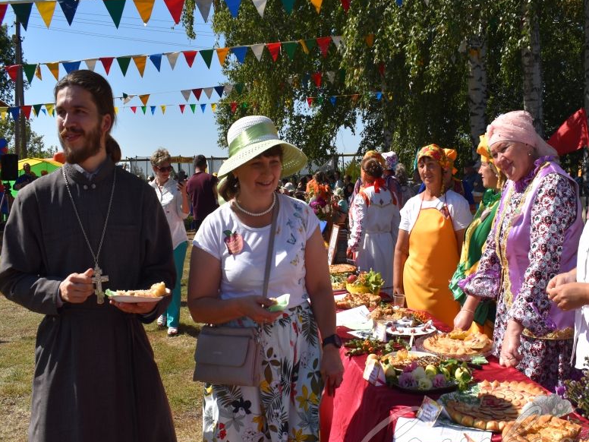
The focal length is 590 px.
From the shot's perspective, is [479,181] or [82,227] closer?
[82,227]

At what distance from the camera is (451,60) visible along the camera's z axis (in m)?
10.1

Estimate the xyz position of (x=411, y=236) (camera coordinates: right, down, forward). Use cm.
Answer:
(94, 12, 467)

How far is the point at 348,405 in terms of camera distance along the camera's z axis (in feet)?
8.89

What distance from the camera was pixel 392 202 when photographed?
638 centimetres

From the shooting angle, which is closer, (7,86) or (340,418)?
(340,418)

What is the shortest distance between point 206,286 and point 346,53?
871 centimetres

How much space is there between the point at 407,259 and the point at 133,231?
3.05 m

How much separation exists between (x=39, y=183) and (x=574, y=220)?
2.10 meters

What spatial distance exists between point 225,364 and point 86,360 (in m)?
0.47

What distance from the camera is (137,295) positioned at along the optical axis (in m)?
1.93

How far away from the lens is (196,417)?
4523 mm

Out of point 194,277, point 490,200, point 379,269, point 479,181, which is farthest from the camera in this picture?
point 479,181

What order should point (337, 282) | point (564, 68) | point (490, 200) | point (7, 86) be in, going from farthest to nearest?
point (7, 86) → point (564, 68) → point (337, 282) → point (490, 200)

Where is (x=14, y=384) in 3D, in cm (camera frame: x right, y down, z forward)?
(-250, 147, 539)

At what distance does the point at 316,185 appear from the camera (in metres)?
8.53

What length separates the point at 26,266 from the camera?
2096 mm

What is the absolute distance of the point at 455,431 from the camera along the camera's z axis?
75.2 inches

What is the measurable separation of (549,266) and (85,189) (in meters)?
1.83

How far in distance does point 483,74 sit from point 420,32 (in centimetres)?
322

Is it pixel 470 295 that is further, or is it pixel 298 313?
pixel 470 295

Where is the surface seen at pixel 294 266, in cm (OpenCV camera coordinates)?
(0, 18, 229)

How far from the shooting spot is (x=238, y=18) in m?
16.1
